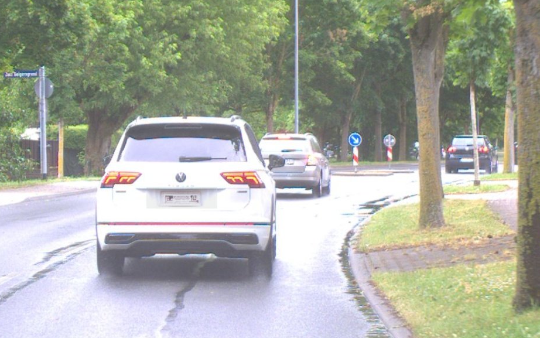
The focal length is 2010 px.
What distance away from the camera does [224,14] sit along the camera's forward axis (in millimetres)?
75777

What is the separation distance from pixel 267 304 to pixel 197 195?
5.82ft

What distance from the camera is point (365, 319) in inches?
657

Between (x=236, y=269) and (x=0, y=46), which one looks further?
(x=0, y=46)

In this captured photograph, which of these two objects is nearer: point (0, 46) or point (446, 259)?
point (446, 259)

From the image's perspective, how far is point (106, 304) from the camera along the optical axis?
1790 cm

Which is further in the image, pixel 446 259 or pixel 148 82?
pixel 148 82

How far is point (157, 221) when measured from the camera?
1958cm

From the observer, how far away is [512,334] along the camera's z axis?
14186 millimetres

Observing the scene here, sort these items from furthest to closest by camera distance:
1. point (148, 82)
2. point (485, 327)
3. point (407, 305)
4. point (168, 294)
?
point (148, 82)
point (168, 294)
point (407, 305)
point (485, 327)

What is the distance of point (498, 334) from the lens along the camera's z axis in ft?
47.2

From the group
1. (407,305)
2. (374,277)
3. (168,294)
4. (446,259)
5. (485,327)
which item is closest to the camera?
(485,327)

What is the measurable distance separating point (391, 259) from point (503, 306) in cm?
726

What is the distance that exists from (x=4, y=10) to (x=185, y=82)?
30.6 m

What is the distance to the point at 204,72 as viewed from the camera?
77.7 meters

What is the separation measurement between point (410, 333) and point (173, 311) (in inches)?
105

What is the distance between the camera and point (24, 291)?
19.1m

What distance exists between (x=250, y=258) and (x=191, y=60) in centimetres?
5461

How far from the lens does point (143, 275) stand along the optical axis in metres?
19.6

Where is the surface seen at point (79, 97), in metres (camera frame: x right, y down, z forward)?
(-6.51, -2.43, 68.39)

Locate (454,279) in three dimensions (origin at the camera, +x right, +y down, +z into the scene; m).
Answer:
(1.78, 1.06, 19.44)

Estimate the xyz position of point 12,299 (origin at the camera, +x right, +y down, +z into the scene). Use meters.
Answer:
(-2.37, 1.20, 18.42)

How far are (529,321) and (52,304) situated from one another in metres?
4.96
